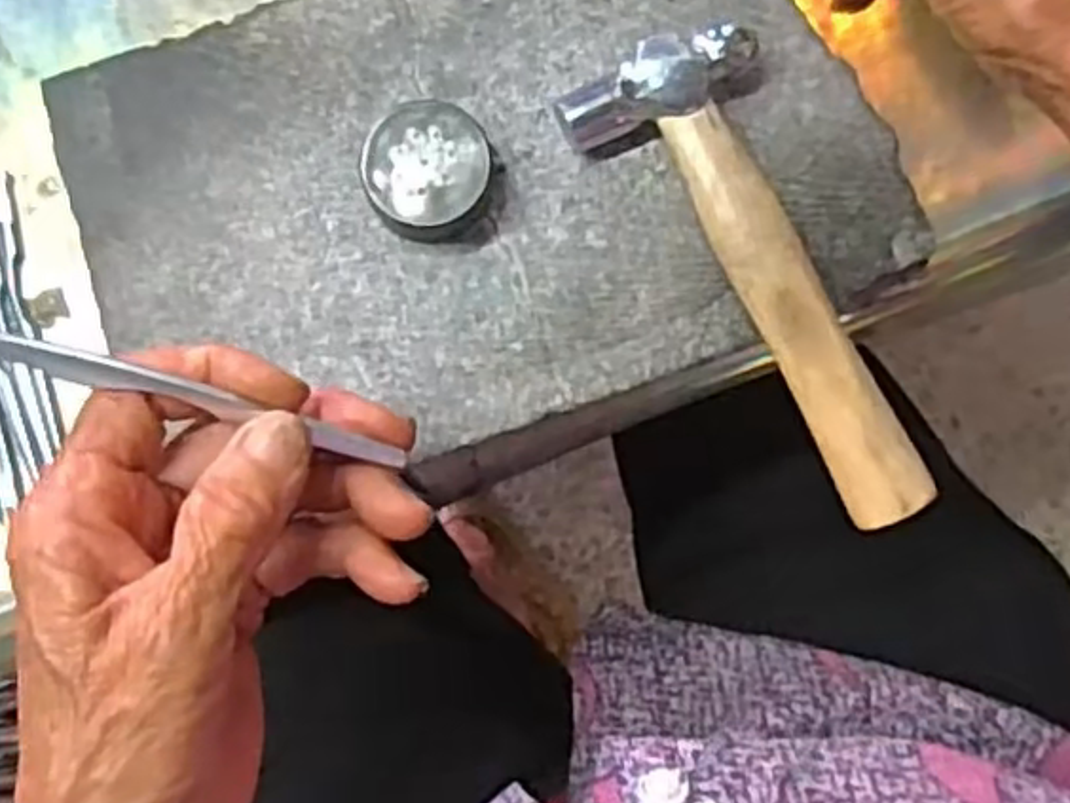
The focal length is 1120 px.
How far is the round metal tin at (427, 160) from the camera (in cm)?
33.5
